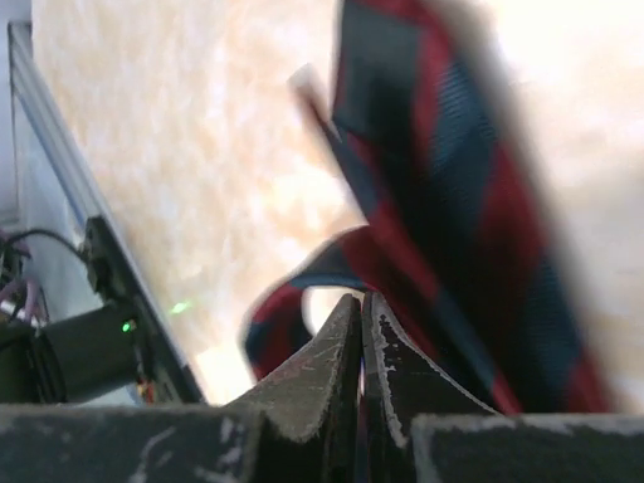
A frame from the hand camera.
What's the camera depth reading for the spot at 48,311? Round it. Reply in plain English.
Somewhere near 69 centimeters.
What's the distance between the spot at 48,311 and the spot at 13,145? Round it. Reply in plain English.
About 20 centimeters.
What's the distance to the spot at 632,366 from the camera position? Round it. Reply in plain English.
Somewhere near 13 centimeters.
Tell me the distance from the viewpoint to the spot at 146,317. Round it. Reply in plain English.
Roughly 41 centimeters.
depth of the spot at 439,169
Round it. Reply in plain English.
Around 15 centimeters.
